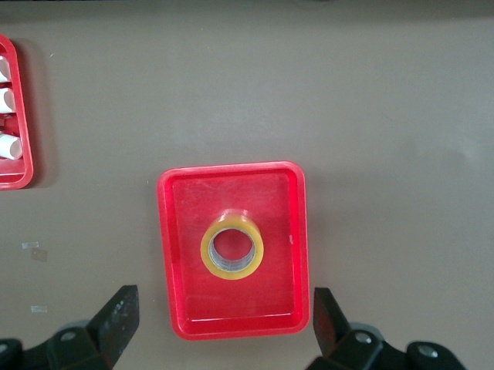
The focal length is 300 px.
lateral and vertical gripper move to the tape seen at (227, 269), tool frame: left by 2 centimeters and down by 13 centimeters
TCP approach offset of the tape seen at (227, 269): 36 centimeters
